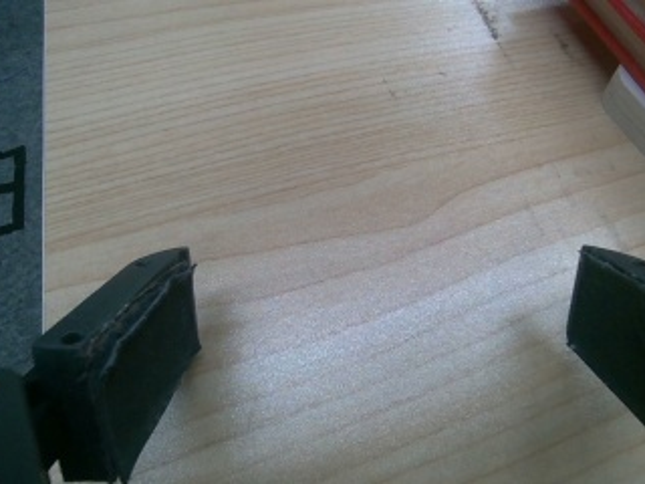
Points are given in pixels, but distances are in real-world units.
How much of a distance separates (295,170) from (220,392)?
63 mm

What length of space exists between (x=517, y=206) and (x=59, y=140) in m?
0.136

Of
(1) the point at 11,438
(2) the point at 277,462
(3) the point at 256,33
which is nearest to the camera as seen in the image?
(1) the point at 11,438

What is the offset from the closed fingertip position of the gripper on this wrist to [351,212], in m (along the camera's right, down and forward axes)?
(-0.005, -0.016, 0.007)

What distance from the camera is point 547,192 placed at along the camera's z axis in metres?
0.121

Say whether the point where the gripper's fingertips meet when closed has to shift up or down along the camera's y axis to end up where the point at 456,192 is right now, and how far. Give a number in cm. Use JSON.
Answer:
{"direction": "up", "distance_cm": 2.1}

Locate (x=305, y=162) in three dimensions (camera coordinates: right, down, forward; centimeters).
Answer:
(-0.5, -2.3, 12.8)

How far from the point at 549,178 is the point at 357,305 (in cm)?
6.7

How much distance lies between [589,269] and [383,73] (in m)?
0.090

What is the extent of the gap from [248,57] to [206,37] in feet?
0.060

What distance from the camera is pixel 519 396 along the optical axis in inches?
3.89

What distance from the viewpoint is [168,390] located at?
0.263 ft

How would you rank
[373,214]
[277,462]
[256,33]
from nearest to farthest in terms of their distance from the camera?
[277,462]
[373,214]
[256,33]

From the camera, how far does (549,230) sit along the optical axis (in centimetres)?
11.6

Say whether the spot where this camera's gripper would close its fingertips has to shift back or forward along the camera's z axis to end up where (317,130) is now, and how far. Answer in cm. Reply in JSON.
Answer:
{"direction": "forward", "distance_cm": 2.0}

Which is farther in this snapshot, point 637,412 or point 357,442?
point 357,442

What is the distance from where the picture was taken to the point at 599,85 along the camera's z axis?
0.451ft

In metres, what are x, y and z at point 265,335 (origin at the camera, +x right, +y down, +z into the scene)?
(-0.014, 0.023, 0.107)

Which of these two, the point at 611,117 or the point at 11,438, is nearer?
the point at 11,438

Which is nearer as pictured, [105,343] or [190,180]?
[105,343]

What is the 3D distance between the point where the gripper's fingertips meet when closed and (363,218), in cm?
1.5

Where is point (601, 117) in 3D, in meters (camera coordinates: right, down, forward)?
(0.086, -0.038, 0.132)

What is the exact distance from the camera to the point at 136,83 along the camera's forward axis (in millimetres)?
143

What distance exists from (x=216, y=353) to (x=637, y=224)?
0.382 ft

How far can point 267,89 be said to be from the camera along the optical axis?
140mm

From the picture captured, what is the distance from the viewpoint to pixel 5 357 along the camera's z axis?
2.309ft

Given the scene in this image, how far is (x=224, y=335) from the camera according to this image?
10.7 centimetres
